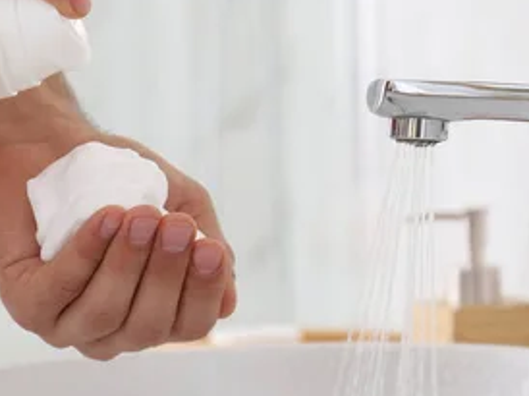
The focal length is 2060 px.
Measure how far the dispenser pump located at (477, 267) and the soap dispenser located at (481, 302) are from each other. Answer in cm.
2.0cm
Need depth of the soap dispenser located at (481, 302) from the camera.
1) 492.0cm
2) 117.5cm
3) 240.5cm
2) 117.5cm
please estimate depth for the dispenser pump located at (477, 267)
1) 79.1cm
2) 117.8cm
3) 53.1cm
2) 117.8cm
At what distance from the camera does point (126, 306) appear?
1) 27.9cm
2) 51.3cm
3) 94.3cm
3) 94.3cm
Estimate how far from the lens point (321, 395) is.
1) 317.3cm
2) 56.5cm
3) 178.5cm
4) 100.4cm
4) 100.4cm
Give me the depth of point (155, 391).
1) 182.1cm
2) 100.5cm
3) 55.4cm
2) 100.5cm
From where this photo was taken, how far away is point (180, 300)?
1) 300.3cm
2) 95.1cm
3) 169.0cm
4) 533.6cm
2) 95.1cm
